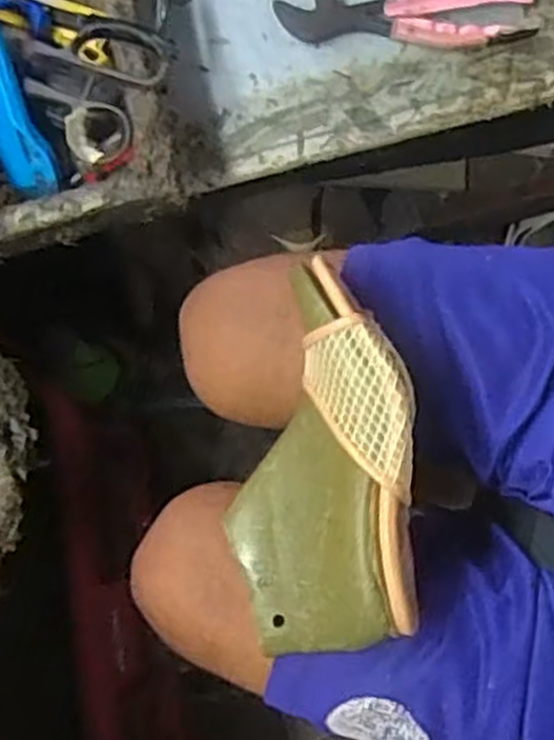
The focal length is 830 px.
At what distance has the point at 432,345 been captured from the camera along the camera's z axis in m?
0.513

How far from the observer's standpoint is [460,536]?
1.766 ft

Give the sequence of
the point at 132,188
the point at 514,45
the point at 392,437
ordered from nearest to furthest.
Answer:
the point at 392,437, the point at 132,188, the point at 514,45

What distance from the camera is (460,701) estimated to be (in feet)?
1.540

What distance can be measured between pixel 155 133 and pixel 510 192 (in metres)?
0.523

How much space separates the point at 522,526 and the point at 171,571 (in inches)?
8.90

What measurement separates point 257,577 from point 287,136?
32.7 centimetres

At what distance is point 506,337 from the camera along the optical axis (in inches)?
19.72

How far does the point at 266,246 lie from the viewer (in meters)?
0.926

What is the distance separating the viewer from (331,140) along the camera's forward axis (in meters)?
0.618

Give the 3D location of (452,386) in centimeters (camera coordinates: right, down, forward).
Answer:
(11.1, 1.0, 51.5)

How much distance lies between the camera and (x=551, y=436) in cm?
50.3

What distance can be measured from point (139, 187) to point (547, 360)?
11.05 inches

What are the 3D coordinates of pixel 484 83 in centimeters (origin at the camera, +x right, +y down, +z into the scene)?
(15.9, -22.0, 61.5)

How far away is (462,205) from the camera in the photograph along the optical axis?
92.6 centimetres

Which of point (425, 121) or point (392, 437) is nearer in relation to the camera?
point (392, 437)

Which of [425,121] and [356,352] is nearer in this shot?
[356,352]

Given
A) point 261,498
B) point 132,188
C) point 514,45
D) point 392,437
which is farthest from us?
point 514,45

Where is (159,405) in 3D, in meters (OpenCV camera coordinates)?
(-0.148, 0.044, 1.089)

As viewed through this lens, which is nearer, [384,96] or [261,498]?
[261,498]

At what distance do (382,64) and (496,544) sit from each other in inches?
14.39

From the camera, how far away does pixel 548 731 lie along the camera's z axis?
0.458 m

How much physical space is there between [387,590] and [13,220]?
0.333m
